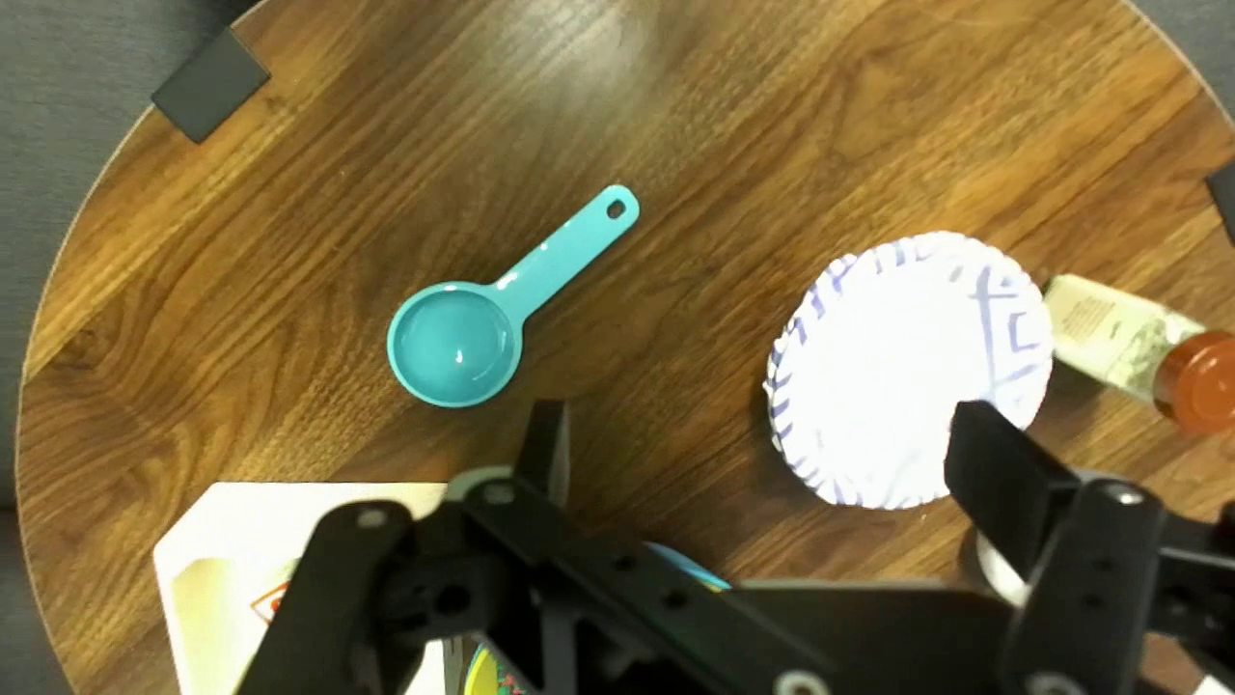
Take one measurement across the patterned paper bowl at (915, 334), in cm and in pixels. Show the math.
Actual size ~ 14.9 cm
Edge pixels: (788, 463), (1020, 267)
Size in the image = sqrt((1020 - 788)**2 + (463 - 267)**2) = 304 px
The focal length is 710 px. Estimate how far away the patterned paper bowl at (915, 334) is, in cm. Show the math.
Distance from the camera = focal length * actual size / size in the image = 710 * 14.9 / 304 = 34.8 cm
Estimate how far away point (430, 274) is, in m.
0.365
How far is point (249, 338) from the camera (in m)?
0.368
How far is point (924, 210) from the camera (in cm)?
37.4
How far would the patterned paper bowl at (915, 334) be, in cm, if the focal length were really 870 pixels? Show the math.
Distance from the camera = focal length * actual size / size in the image = 870 * 14.9 / 304 = 42.6 cm
